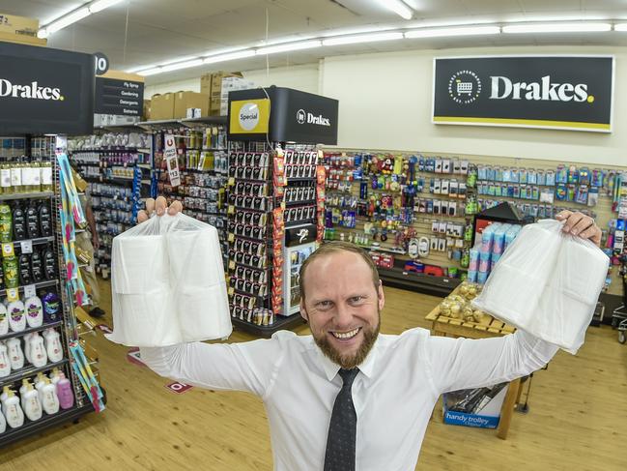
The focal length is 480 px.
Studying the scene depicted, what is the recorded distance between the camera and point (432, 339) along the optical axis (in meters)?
1.67

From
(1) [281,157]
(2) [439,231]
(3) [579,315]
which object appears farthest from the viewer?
(2) [439,231]

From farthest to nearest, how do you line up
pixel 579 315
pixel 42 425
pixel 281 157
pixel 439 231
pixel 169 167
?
1. pixel 439 231
2. pixel 169 167
3. pixel 281 157
4. pixel 42 425
5. pixel 579 315

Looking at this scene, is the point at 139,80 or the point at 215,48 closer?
the point at 139,80

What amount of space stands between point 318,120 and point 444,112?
3.22 metres

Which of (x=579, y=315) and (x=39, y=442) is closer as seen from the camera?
(x=579, y=315)

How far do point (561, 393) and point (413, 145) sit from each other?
5099 mm

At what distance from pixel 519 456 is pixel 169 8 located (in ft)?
23.4

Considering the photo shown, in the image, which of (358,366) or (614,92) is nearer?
(358,366)

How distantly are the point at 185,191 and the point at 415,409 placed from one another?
20.3 ft

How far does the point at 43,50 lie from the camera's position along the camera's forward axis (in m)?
3.28

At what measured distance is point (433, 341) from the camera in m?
1.66

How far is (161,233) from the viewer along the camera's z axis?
149cm

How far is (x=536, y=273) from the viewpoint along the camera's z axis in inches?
57.9

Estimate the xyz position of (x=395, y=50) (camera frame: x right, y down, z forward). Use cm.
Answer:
(151, -338, 874)

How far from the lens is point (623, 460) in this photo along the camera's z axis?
369 centimetres

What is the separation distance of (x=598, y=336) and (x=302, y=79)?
7.64 meters

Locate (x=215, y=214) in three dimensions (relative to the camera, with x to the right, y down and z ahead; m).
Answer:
(-1.42, -0.31, 6.92)

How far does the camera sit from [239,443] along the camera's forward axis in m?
3.70

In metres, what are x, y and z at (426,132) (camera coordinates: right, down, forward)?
(2.02, -1.85, 8.54)

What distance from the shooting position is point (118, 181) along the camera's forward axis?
8188 millimetres

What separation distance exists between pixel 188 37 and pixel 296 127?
177 inches

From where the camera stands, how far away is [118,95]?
7.32 metres
